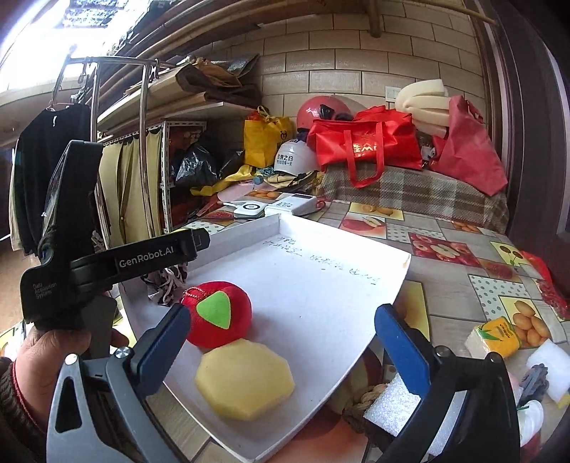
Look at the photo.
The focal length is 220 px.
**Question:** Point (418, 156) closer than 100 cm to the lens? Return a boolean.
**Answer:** True

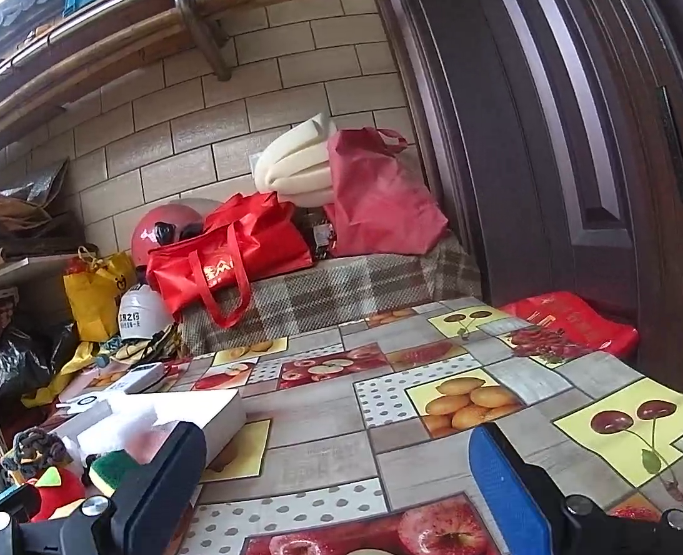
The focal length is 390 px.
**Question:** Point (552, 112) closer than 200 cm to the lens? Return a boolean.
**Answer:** True

